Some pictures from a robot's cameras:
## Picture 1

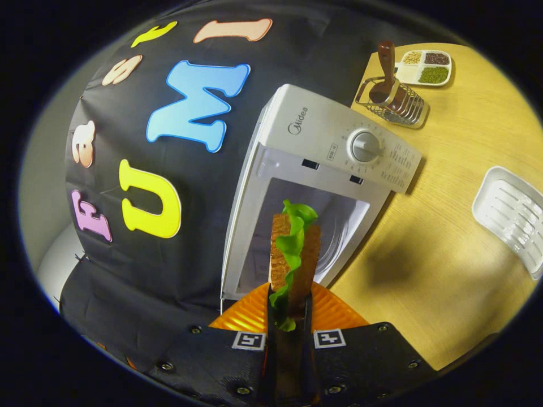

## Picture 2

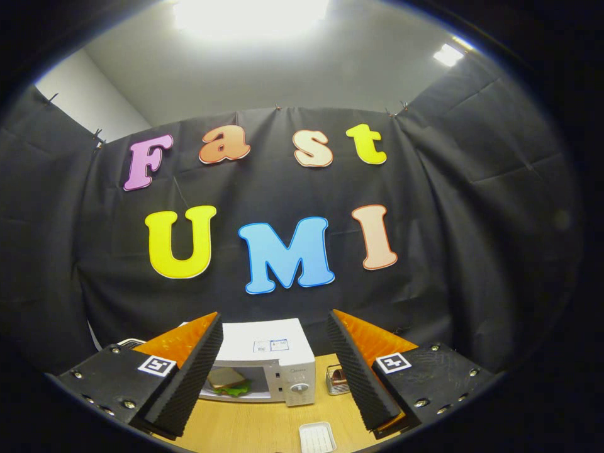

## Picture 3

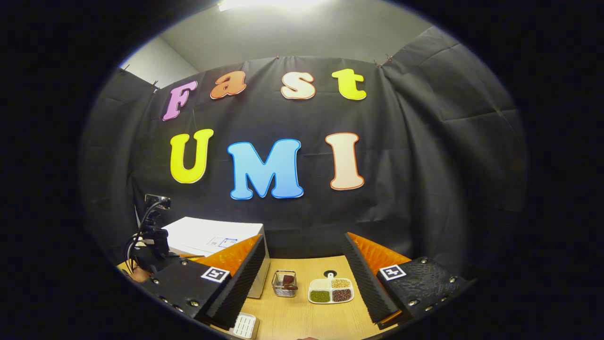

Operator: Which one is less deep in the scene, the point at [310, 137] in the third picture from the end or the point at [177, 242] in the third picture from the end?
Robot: The point at [310, 137] in the third picture from the end.
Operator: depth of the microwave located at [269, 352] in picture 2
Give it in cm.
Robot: 39.5 cm.
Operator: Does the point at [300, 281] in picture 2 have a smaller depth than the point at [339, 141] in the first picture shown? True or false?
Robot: False.
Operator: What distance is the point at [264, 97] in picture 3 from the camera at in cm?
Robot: 66.4 cm.
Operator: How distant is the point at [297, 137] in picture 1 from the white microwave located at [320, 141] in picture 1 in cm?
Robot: 2.5 cm.
